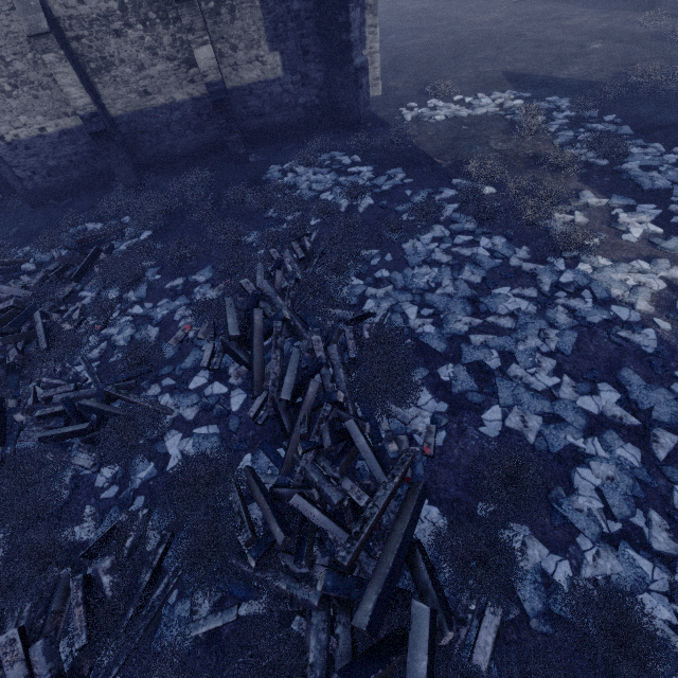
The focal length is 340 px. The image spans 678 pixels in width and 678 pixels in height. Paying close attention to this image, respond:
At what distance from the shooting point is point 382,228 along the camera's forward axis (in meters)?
8.88

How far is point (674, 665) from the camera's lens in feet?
11.5

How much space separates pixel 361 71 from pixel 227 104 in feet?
16.4

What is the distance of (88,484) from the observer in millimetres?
5988

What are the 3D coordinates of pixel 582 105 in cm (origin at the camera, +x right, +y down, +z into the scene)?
(871, -837, 1215)

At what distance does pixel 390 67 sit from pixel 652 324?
19661mm

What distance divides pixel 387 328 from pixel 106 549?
5.79 metres

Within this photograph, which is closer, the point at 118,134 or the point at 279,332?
the point at 279,332

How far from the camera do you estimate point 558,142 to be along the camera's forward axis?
35.8 feet

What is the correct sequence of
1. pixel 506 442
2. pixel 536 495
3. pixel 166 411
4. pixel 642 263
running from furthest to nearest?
pixel 642 263, pixel 166 411, pixel 506 442, pixel 536 495

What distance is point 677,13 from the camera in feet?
57.1

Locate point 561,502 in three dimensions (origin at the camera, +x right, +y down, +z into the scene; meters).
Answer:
(3.11, 2.28, 4.73)

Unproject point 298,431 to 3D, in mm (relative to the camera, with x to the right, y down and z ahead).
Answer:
(-682, 1551, 5672)

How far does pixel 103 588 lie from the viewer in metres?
4.64

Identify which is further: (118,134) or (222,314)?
(118,134)

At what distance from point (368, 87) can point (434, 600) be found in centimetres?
1545

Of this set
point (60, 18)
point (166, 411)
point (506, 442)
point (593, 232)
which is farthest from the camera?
point (60, 18)

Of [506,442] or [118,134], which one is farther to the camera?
[118,134]

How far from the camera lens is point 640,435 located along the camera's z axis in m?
5.18

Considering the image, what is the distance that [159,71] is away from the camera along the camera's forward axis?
11.8m

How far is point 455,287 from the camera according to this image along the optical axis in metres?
7.55

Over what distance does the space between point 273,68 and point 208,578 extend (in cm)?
1554

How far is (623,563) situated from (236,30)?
16.8 m
